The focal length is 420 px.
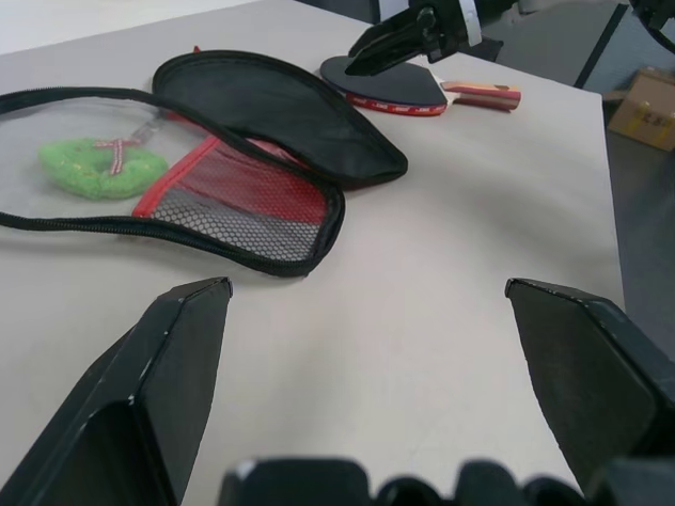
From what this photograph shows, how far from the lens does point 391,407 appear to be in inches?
8.18

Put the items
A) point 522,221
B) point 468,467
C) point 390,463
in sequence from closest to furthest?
point 468,467
point 390,463
point 522,221

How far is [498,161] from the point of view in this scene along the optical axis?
0.432m

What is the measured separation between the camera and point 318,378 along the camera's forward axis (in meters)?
0.213

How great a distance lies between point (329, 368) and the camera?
0.218m

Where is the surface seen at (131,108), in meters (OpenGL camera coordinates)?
(-0.176, 0.124, -0.359)

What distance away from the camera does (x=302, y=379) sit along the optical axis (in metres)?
0.211

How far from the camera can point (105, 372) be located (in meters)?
0.061

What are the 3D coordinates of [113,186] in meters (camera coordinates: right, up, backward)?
(-0.142, 0.042, -0.267)

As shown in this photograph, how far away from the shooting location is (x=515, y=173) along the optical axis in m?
0.420

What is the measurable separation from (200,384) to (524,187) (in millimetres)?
390

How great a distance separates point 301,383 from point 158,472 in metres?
0.150

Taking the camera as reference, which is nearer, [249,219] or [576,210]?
[249,219]

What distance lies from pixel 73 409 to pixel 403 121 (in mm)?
462

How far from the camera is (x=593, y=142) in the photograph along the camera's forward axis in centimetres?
51.5

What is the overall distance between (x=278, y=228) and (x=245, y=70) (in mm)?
263

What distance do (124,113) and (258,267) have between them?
212mm

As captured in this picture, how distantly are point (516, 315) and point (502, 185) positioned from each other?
1.067 feet

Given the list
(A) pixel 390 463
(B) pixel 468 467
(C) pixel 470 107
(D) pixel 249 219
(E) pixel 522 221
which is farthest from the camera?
(C) pixel 470 107

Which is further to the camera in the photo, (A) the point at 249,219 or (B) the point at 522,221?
(B) the point at 522,221

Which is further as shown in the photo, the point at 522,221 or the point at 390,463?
the point at 522,221

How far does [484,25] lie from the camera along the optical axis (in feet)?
1.099

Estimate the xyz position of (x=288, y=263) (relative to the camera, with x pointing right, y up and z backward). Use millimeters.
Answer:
(-28, -6, -246)
